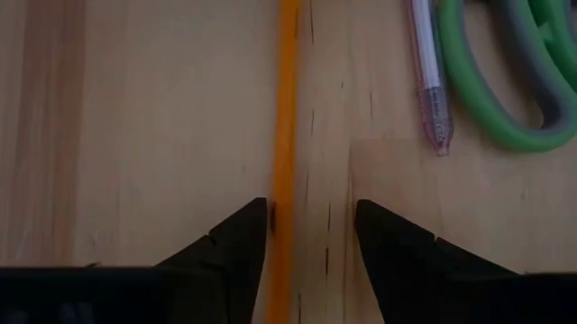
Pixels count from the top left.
Q1. What's the depth to the point at (x=218, y=67)?
A1. It's 122 millimetres away.

Q2. Quick one: depth of the point at (x=410, y=31)?
A2. Close to 119 millimetres.

Q3. Distance of the point at (x=542, y=94) from the lens?
A3. 110 millimetres, roughly.

Q4. Please report the distance between the lens and the point at (x=334, y=23).
A4. About 122 millimetres.

Q5. please estimate depth for the point at (x=516, y=99)
A5. That's 116 millimetres.

Q6. At what distance from the camera does the point at (x=239, y=113) appear?
A6. About 120 millimetres.

Q7. Give the depth of the point at (x=435, y=40) relative to the camera.
A7. Roughly 114 millimetres from the viewpoint.

